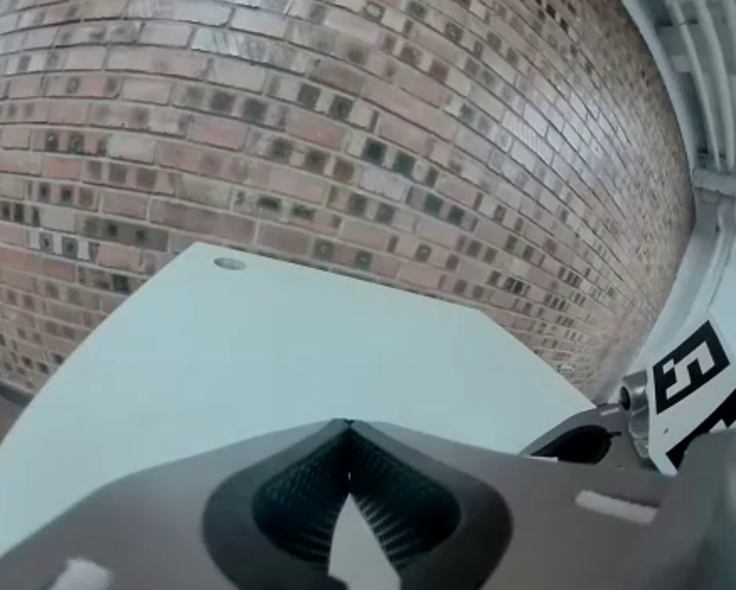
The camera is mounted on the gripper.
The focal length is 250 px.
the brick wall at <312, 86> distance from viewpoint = 16.2 inches
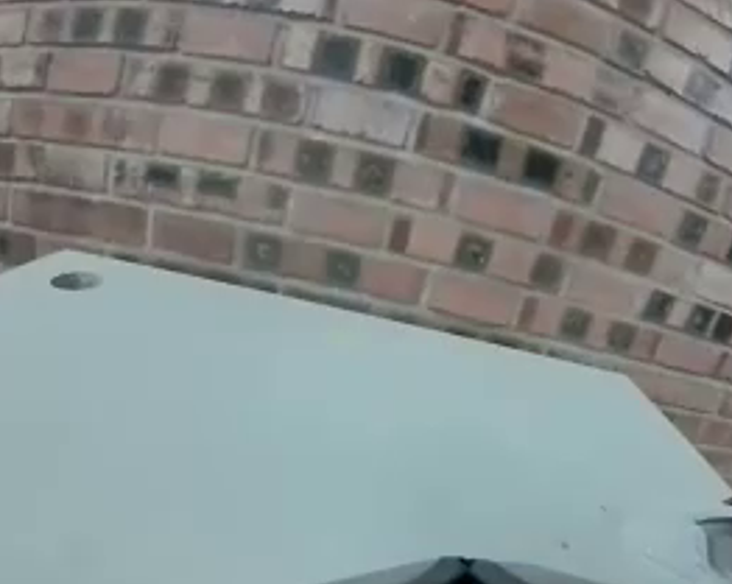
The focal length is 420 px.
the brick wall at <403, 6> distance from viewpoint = 17.3 inches
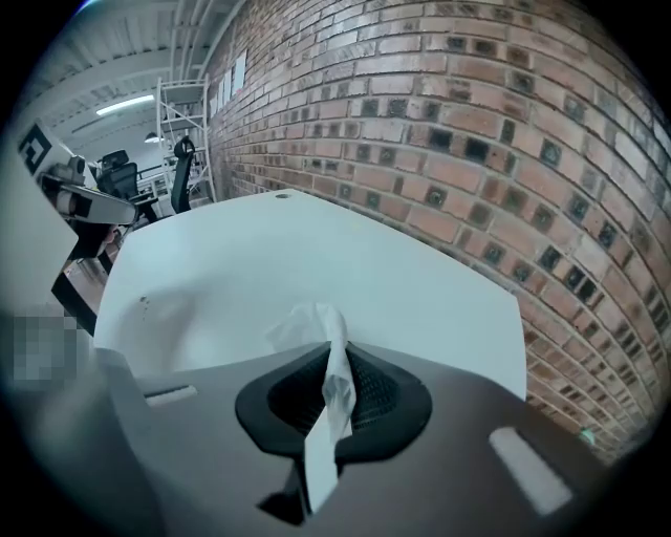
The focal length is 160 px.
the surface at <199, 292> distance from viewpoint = 6.4 inches
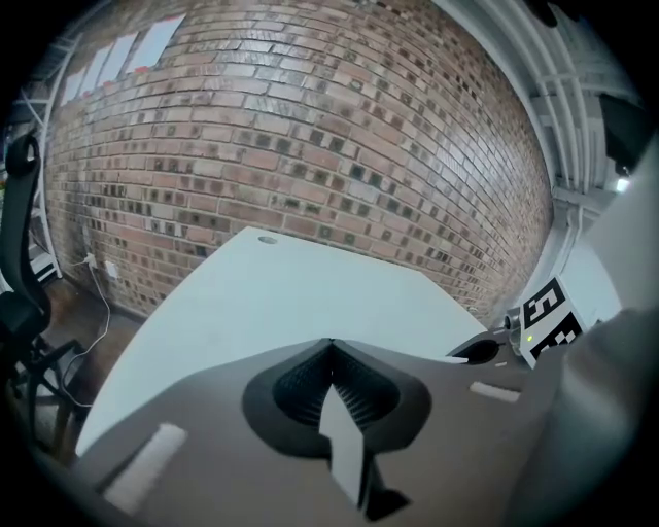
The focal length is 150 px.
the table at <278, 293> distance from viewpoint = 9.7 inches
